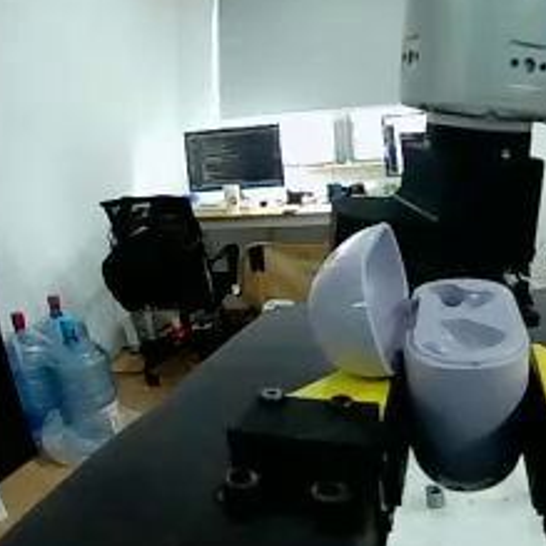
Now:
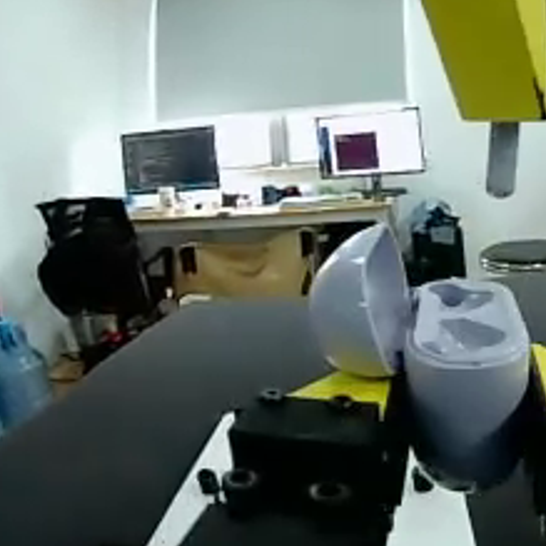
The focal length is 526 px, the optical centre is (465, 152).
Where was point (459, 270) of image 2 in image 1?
[524, 268]
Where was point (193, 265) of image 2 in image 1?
[261, 263]
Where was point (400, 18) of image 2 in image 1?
hidden
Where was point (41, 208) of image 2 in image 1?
[105, 206]
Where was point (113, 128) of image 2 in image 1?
[176, 126]
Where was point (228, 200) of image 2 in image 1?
[293, 198]
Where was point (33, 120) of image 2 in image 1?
[96, 120]
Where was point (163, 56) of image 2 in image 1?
[226, 55]
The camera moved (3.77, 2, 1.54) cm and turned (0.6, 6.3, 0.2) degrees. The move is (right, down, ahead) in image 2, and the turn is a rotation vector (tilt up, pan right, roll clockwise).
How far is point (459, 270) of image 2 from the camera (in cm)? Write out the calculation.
Same point in image 1: (524, 268)
Lens distortion: small
With the camera's turn undone = (524, 268) rotated by (-0.6, -6.3, -0.2) degrees = (466, 273)
Parallax in x = 466 - 459 = 7 px, too small to triangulate
Depth by eye: about 258.2 cm
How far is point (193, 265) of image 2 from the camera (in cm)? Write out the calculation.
Same point in image 1: (261, 263)
Lens distortion: too large to triangulate
Depth by eye: about 148.2 cm
